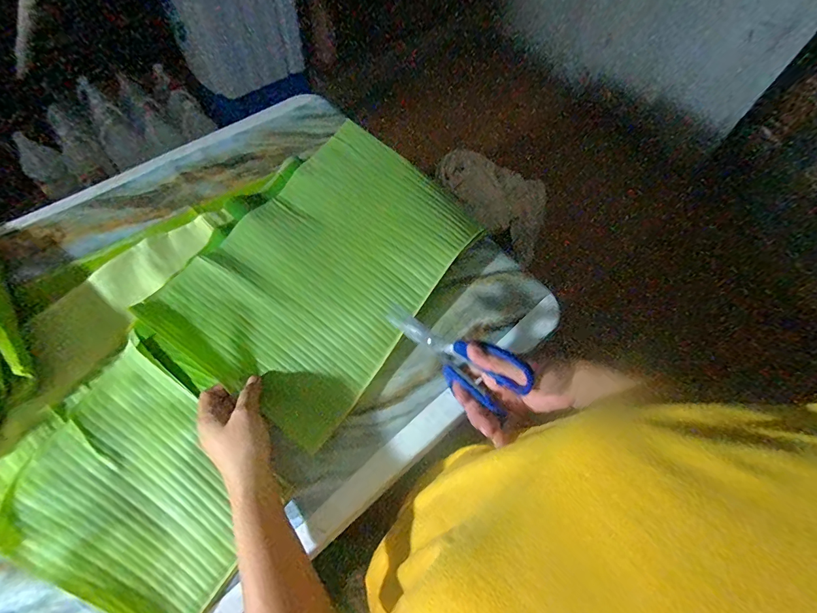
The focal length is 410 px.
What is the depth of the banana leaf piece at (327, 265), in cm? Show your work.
Edges: (197, 389), (417, 169)
Real span ≈ 40.5 cm
Apparent span = √((417 - 197)² + (389 - 169)²) = 311 px
Distance = focal length · real span / apparent span = 410 · 40.5 / 311 = 53.4 cm
